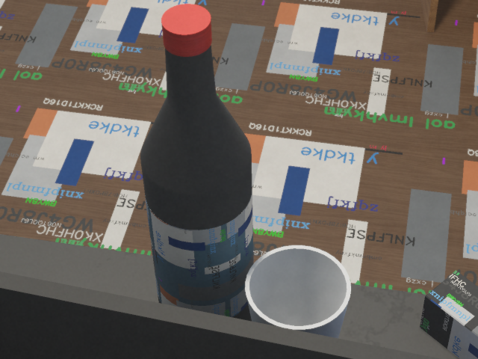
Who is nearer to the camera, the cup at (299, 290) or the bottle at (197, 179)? The bottle.
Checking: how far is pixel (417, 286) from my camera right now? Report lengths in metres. About 1.69 metres.
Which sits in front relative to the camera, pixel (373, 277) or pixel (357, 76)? Pixel (373, 277).
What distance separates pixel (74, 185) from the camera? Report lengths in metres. About 1.86 metres.
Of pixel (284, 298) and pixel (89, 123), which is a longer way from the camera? Pixel (89, 123).
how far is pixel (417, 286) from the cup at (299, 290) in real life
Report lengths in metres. About 0.92 metres.
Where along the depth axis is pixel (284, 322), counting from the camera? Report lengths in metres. About 0.82 metres.
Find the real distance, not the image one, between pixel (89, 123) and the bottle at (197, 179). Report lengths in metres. About 1.30 metres.
